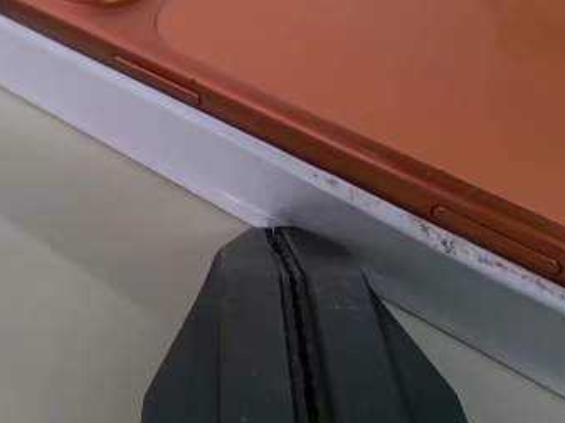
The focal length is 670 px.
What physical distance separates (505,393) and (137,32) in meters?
0.073

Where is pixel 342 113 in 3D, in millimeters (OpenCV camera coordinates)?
(8, -13, 91)

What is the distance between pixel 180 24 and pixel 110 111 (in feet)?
0.059

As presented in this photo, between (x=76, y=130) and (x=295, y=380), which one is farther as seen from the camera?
(x=76, y=130)

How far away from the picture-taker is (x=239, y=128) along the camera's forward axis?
96 millimetres

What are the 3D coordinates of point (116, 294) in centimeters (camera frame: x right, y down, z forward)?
(-2.5, 1.2, 9.9)

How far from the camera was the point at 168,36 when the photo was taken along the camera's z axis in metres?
0.099

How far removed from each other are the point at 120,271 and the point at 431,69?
0.179ft

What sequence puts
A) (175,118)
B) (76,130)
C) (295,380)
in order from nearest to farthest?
1. (295,380)
2. (175,118)
3. (76,130)

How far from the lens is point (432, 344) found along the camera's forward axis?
0.097 m

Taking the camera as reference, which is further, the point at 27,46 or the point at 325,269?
the point at 27,46

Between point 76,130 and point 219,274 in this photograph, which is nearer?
point 219,274

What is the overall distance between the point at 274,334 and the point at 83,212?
0.053 metres

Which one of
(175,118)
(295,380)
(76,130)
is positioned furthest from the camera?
(76,130)

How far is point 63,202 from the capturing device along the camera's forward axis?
109 mm

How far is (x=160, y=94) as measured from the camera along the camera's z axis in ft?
0.311

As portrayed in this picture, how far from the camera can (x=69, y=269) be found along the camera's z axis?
10.1 cm

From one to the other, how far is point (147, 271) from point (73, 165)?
27mm

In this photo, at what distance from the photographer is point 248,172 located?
94 millimetres

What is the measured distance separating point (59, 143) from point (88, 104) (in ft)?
0.044

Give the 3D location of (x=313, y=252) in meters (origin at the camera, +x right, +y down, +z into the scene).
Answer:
(0.004, 0.005, 0.087)

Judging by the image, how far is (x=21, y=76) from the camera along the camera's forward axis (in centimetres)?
11.5

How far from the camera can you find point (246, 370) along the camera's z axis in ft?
0.207
